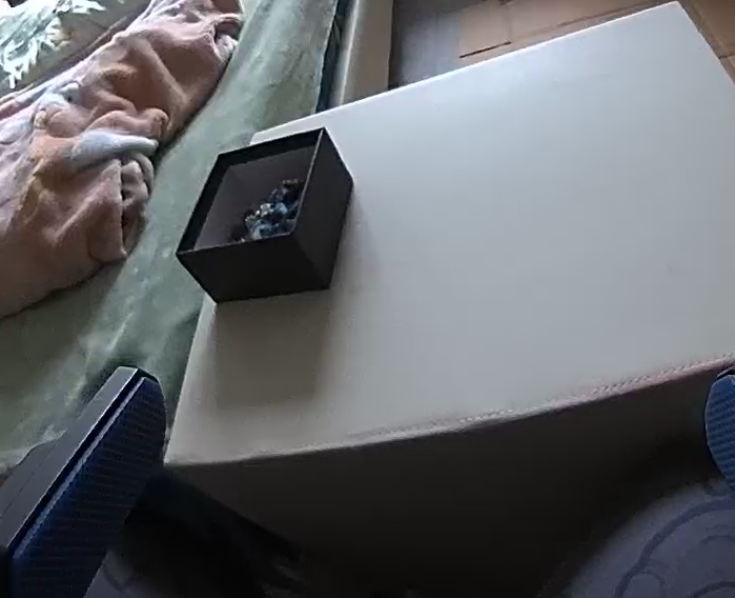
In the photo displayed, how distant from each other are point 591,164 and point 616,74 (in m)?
0.10

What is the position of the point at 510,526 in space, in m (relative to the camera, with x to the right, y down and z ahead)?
(0.103, 0.175, 0.463)

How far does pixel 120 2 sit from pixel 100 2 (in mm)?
57

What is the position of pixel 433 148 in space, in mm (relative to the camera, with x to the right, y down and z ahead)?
(53, -120, 508)

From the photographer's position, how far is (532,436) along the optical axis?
346mm

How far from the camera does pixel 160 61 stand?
2.407 ft

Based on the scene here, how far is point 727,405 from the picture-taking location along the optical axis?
0.336ft

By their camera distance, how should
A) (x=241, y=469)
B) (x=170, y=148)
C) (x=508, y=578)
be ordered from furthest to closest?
(x=170, y=148) > (x=508, y=578) > (x=241, y=469)

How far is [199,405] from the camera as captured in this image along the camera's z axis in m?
0.44

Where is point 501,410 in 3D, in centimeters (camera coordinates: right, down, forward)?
(7.0, 6.1, 34.0)

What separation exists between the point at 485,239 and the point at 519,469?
0.499 ft

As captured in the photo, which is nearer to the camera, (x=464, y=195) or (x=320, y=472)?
(x=320, y=472)

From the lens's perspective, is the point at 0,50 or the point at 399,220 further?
the point at 0,50

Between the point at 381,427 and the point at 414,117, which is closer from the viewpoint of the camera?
the point at 381,427

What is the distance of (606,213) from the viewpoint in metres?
0.39

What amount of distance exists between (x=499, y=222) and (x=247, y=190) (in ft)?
0.75

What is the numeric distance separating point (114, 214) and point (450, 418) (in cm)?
40.0

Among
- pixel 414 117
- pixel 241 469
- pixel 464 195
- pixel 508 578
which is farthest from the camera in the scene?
pixel 508 578

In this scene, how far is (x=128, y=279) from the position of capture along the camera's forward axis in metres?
0.57

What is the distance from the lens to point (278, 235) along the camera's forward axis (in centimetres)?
42.5

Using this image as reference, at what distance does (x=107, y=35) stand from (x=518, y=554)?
1.00 meters

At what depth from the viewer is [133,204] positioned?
2.010 ft

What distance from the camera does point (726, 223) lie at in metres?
0.34
